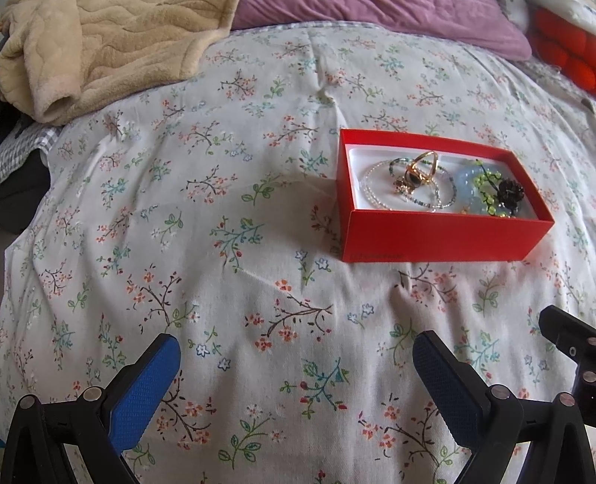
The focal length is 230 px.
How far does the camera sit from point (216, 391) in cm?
16.1

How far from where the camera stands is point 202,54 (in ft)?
1.236

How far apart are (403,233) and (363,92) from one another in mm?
252

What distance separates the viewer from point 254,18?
0.454 metres

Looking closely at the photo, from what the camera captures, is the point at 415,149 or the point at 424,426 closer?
the point at 424,426

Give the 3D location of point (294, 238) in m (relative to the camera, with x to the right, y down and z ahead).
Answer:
(-0.003, -0.009, 0.215)

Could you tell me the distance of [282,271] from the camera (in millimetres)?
201

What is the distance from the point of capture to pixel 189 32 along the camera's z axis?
41.9cm

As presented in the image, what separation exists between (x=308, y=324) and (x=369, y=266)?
0.065m

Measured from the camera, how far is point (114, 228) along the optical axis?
253 mm

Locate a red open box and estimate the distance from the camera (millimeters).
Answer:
(432, 240), 176 millimeters

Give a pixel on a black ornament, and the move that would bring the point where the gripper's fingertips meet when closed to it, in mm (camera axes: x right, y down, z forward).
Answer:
(512,192), offset (176, -83, 40)

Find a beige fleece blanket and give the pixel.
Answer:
(104,48)

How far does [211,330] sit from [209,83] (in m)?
0.357

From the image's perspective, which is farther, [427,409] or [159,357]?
[427,409]

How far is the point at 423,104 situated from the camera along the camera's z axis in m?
0.313

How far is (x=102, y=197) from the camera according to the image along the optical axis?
289mm

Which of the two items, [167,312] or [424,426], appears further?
[167,312]

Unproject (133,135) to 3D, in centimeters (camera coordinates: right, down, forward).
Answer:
(-26.4, -18.4, 35.4)

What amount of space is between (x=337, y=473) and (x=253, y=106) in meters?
0.390
